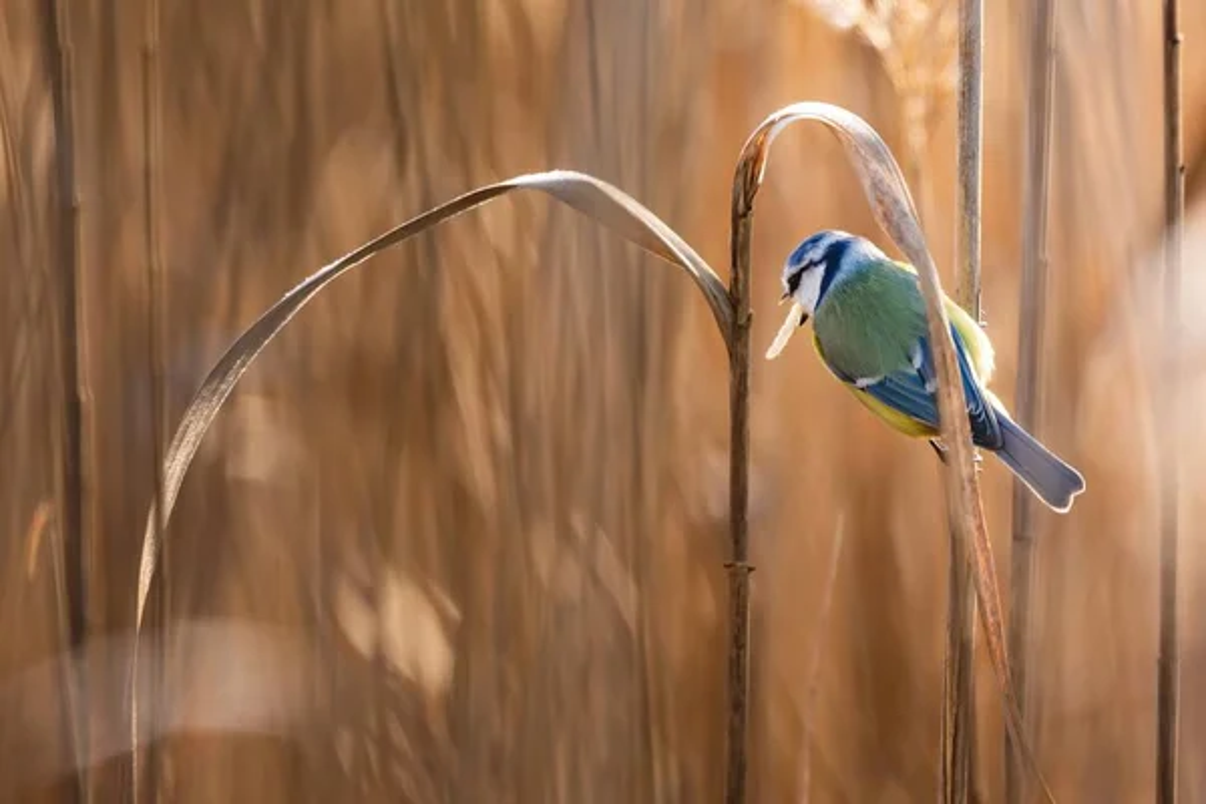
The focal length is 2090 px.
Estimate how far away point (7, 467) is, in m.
0.756
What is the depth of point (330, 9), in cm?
77.5
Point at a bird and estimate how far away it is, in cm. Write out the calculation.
Location: (903, 354)
Opposite edges: (790, 254), (1072, 499)
Size in pixels = √((1072 − 790)² + (499 − 254)²) = 374 px
Real size ≈ 12.0 cm
Distance = focal length × real size / size in pixels = 2090 × 12.0 / 374 = 67.1 cm
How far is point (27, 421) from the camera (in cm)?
75.5
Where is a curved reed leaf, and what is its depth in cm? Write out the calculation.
Location: (949, 392)
Opposite edges: (805, 103), (1046, 790)
Size in pixels = √((1046 − 805)² + (790 − 103)²) = 728 px
Real size ≈ 18.1 cm
Distance = focal length × real size / size in pixels = 2090 × 18.1 / 728 = 52.0 cm
